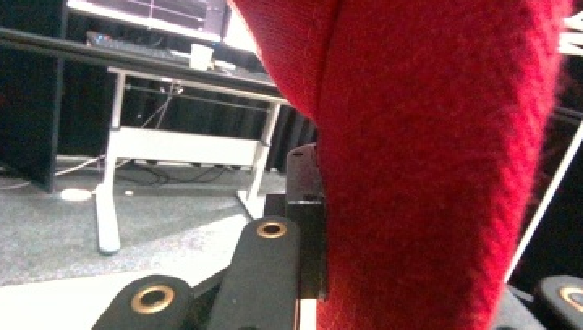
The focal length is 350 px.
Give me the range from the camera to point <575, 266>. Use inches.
46.9
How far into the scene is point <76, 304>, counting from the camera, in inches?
15.9
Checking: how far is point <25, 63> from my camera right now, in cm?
128.8
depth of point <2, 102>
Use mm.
1402
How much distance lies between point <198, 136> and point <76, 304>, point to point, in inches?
52.2
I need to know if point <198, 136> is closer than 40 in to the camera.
No
